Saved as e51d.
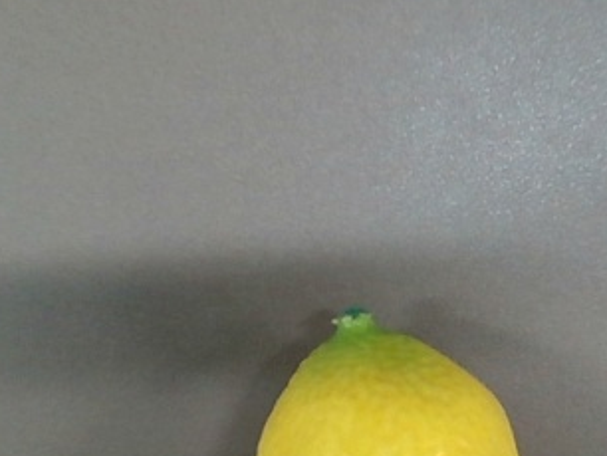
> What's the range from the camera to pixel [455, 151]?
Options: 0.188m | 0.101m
0.188m
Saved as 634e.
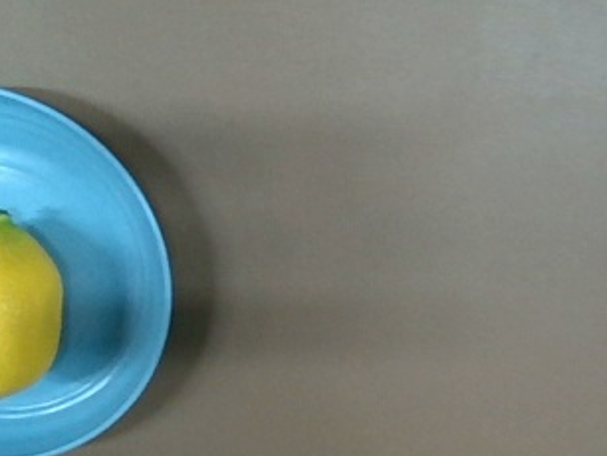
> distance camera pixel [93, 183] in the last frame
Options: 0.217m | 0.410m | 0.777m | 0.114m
0.410m
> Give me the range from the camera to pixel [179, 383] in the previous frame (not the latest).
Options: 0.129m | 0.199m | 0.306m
0.199m
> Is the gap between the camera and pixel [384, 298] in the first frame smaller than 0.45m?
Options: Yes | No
Yes
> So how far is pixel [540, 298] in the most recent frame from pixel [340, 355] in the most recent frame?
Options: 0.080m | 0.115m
0.115m
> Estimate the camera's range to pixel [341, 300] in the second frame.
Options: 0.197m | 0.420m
0.420m
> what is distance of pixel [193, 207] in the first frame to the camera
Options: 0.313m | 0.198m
0.198m
